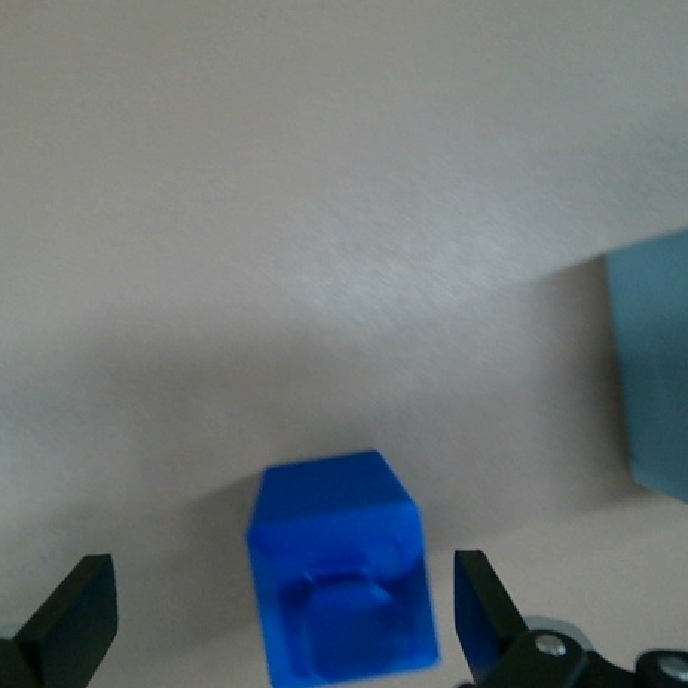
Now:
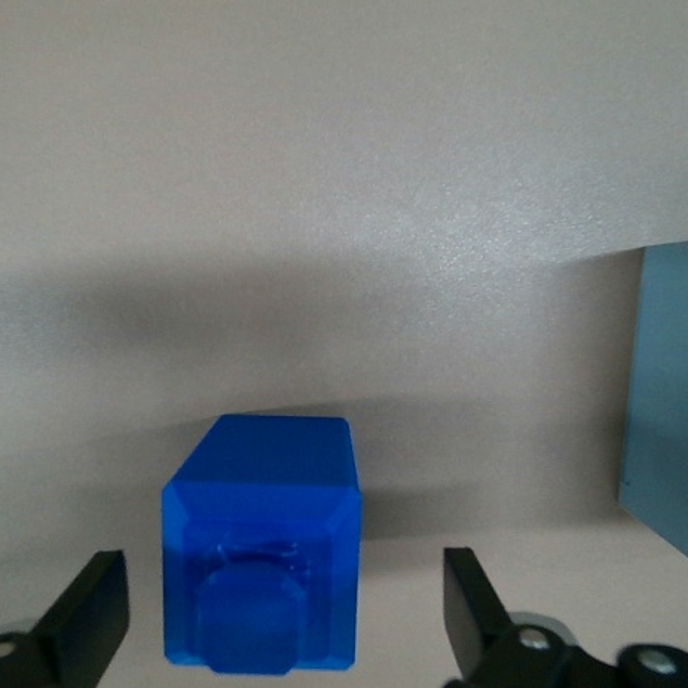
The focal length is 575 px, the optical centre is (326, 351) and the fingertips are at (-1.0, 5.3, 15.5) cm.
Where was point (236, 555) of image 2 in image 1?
[324, 579]
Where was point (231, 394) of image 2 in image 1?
[271, 446]
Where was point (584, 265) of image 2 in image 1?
[557, 277]
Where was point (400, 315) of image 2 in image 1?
[408, 349]
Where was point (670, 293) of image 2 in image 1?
[637, 287]
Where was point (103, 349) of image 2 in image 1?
[144, 425]
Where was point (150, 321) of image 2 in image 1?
[183, 392]
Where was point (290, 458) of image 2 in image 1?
[346, 489]
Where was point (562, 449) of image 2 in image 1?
[573, 440]
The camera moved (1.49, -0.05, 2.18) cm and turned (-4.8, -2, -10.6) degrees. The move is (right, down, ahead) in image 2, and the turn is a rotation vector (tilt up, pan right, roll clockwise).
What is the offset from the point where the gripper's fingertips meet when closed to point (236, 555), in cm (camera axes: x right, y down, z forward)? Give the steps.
Match in image 1: (324, 579)
Lens distortion: small
Corrected for the turn = (324, 579) rotated by (4.8, 2, 10.6) degrees = (307, 523)
Parallax in x = 307 - 236 = 71 px
Pixels from centre = 307 - 326 = -19 px
Depth = (focal length * move right - pixels from centre * move ahead) / parallax = (575 * 1.49 - (-19) * 2.18) / 71 = (856.75 - (-41.42)) / 71 = 898.17 / 71 = 12.7 cm
Right of the camera = (x - centre x) * depth / focal length = (236 - 326) * 12.7 / 575 = -2.0 cm
Down from the camera = (y - centre y) * depth / focal length = (555 - 351) * 12.7 / 575 = 4.5 cm
Offset = (right, down, depth) - fingertips = (-2.0, 4.5, 12.7) - (-1.0, 5.3, 15.5) = (-1.0, -0.8, -2.8) cm
Between the fingers? maybe
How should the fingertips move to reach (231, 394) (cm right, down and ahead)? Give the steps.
Match in image 1: (271, 446)
Lens distortion: small
Corrected for the turn = (271, 446) rotated by (4.8, 2, 10.6) degrees = (280, 387)
Parallax in x = 280 - 231 = 49 px
Pixels from centre = 280 - 326 = -46 px
Depth = (focal length * move right - pixels from centre * move ahead) / parallax = (575 * 1.49 - (-46) * 2.18) / 49 = (856.75 - (-100.28)) / 49 = 957.03 / 49 = 19.5 cm
Right of the camera = (x - centre x) * depth / focal length = (231 - 326) * 19.5 / 575 = -3.2 cm
Down from the camera = (y - centre y) * depth / focal length = (394 - 351) * 19.5 / 575 = 1.5 cm
Offset = (right, down, depth) - fingertips = (-3.2, 1.5, 19.5) - (-1.0, 5.3, 15.5) = (-2.2, -3.8, 4.0) cm
Between the fingers? no
